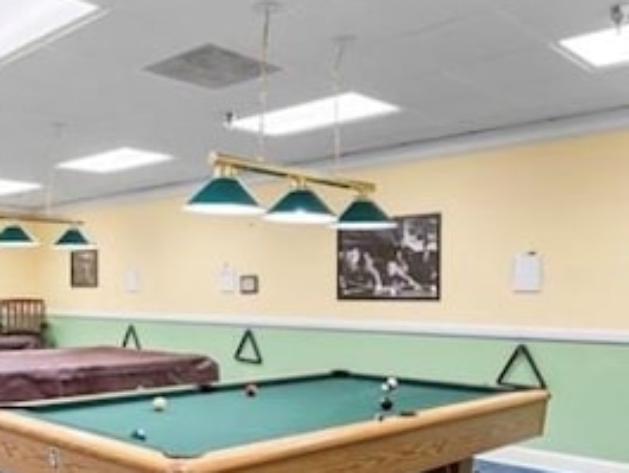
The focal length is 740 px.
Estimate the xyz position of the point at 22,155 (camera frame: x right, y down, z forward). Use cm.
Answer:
(-266, -73, 659)

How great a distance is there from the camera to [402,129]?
5.91 m

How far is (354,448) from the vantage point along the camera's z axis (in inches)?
109

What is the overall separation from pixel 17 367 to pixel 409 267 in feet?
10.6

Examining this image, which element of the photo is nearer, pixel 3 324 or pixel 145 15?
pixel 145 15

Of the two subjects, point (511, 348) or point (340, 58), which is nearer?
point (340, 58)

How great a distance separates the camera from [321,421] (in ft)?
10.2

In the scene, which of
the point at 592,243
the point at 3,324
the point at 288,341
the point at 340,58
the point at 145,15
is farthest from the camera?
the point at 3,324

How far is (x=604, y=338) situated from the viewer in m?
5.35

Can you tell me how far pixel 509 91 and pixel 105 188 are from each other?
529cm

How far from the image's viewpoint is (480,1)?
350 cm

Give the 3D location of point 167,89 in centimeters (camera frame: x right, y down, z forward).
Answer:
(-94, -91, 468)

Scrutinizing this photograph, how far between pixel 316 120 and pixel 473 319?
1962 mm

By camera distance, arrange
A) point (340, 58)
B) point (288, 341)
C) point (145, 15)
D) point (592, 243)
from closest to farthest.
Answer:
point (145, 15) → point (340, 58) → point (592, 243) → point (288, 341)

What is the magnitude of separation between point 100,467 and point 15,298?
8427mm

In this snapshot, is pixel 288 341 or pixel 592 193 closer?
pixel 592 193

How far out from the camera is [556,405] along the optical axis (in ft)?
18.1

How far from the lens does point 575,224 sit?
554cm

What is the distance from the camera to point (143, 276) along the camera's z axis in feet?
28.6

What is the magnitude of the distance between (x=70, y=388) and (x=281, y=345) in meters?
2.62

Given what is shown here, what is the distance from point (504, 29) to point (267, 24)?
116 centimetres

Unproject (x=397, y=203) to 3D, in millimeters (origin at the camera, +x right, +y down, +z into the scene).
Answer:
(677, -262, 6524)

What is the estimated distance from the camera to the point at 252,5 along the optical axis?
341cm
